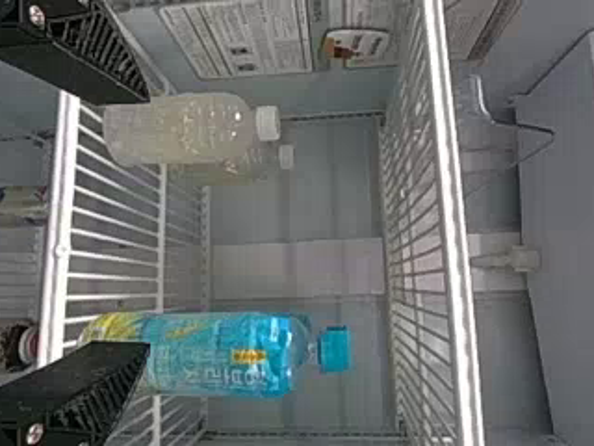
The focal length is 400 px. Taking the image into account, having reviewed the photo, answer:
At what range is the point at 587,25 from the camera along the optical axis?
0.414 metres

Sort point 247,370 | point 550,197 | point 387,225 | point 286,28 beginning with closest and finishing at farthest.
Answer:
point 247,370
point 286,28
point 550,197
point 387,225

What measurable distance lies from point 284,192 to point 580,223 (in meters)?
0.393

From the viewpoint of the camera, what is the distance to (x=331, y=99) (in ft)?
1.863

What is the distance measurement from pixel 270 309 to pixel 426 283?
11.06 inches

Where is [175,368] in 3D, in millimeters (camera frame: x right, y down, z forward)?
(-88, 105, 290)

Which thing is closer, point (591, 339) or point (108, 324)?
point (108, 324)

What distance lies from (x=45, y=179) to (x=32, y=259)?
13.7cm

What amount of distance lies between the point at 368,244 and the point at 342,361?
12.76 inches

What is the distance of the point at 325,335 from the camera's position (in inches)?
11.95

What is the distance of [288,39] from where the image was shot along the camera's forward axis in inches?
16.89

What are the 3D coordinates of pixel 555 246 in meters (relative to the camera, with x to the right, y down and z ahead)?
(0.320, 0.029, 0.495)

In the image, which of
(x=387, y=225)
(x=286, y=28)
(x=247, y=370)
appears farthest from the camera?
(x=387, y=225)

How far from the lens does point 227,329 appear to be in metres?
0.294

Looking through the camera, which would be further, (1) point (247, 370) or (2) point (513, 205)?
(2) point (513, 205)

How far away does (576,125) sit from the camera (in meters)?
0.448

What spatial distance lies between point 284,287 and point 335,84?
298 mm

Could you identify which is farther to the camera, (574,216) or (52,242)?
(574,216)

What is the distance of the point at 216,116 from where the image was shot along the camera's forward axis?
0.339 m

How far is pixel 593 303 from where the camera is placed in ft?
1.415

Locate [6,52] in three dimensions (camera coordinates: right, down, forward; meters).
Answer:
(-0.091, -0.053, 0.125)

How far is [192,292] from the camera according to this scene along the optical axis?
592 mm

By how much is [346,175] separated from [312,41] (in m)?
0.245
